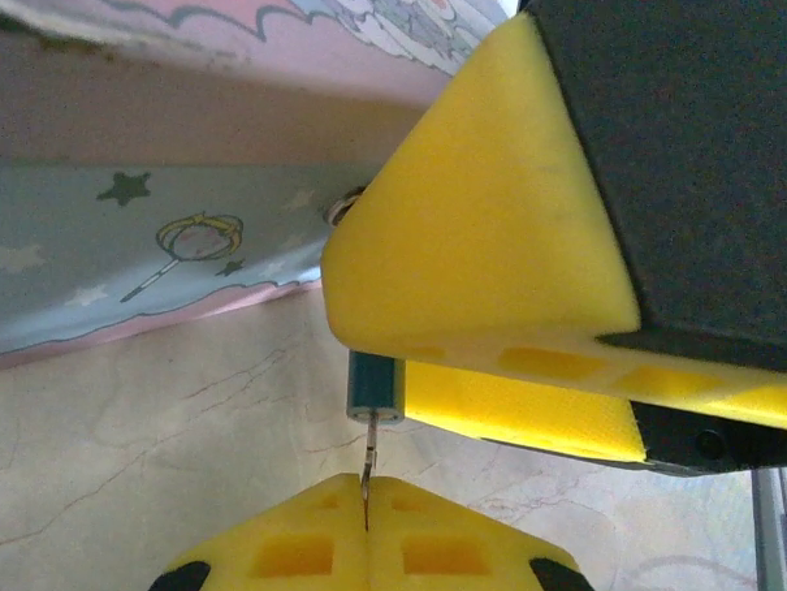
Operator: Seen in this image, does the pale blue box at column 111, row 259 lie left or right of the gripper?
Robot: Left
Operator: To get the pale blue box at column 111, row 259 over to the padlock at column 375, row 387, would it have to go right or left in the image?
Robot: Right
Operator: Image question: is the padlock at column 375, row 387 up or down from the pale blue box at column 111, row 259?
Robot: Down
